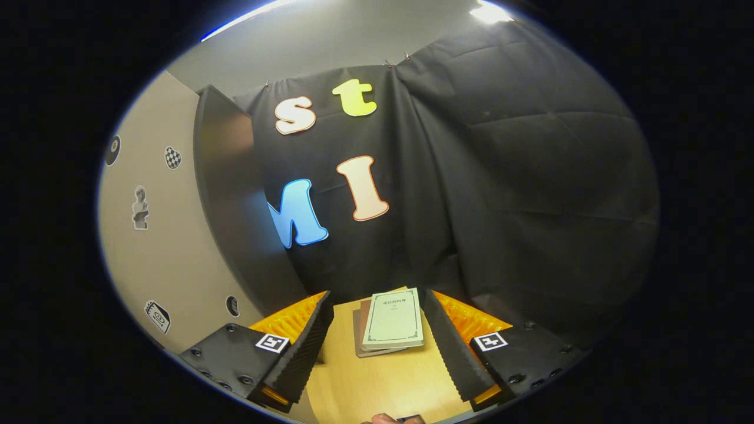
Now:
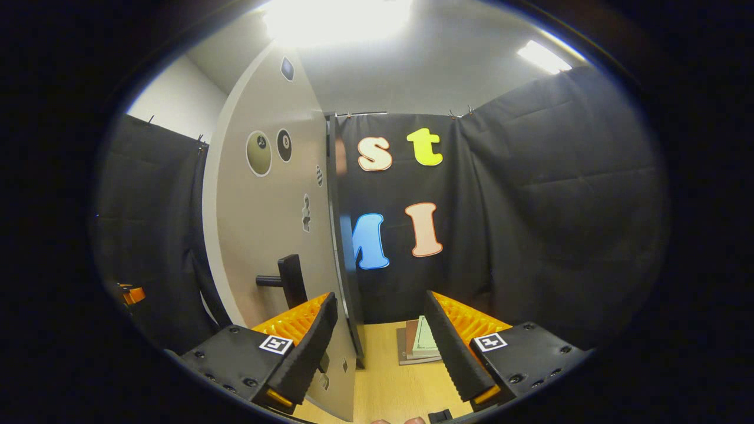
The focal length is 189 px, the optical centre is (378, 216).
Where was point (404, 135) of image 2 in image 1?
[330, 90]
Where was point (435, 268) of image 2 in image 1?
[385, 232]
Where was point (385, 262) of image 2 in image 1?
[324, 234]
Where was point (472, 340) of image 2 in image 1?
on the gripper
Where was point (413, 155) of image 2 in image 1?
[340, 107]
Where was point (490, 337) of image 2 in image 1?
on the gripper
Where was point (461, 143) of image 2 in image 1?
[399, 89]
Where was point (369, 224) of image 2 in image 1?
[296, 193]
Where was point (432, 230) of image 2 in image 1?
[372, 187]
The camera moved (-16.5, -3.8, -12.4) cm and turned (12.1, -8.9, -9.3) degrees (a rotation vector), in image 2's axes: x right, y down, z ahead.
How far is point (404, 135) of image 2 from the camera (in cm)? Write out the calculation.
In image 1: (330, 90)
Lens distortion: too large to triangulate
Depth ≈ 99.7 cm
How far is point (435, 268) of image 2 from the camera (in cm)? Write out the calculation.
In image 1: (385, 232)
Lens distortion: too large to triangulate
Depth ≈ 91.7 cm
